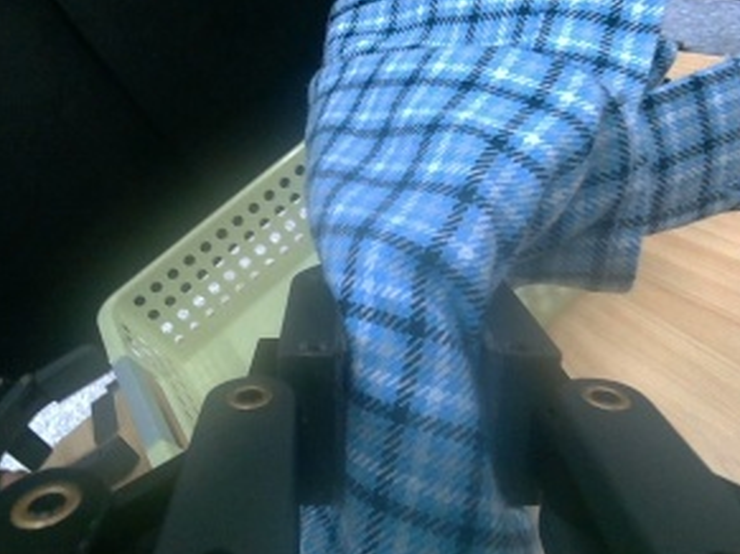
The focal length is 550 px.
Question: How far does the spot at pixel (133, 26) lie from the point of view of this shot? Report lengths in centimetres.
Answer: 95 centimetres

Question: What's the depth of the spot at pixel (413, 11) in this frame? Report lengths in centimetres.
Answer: 12 centimetres

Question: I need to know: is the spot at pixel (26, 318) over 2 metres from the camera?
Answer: no

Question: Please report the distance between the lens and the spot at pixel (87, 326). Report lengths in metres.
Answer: 1.10 metres

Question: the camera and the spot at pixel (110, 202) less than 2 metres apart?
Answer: yes

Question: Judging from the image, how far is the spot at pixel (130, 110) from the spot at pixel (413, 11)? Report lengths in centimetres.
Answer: 102 centimetres

